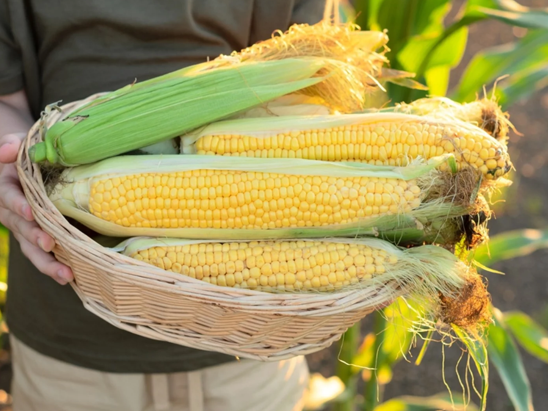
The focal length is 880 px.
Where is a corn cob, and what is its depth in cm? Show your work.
Position in the image: (251, 198)
Edges: (49, 194), (468, 198)
Size in the image = √((468 - 49)² + (198 - 194)²) = 419 px
Physical size ≈ 23.5 cm
Depth = focal length · physical size / size in the image = 880 · 23.5 / 419 = 49.4 cm
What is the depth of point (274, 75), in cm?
52.3
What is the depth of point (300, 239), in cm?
50.6
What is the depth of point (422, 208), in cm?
49.9
